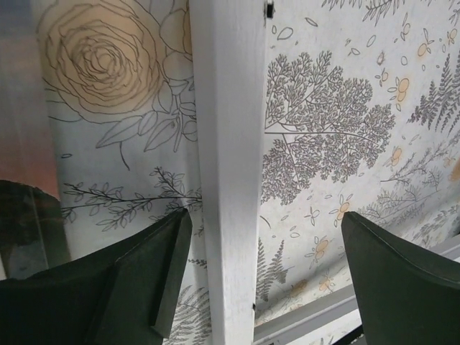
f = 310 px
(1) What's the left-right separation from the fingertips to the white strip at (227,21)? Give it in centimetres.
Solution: 1.2 centimetres to the left.
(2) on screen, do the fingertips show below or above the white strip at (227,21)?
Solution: Below.
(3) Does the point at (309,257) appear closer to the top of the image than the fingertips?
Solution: No.
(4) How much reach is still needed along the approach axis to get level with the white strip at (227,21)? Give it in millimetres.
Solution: Around 23 millimetres.
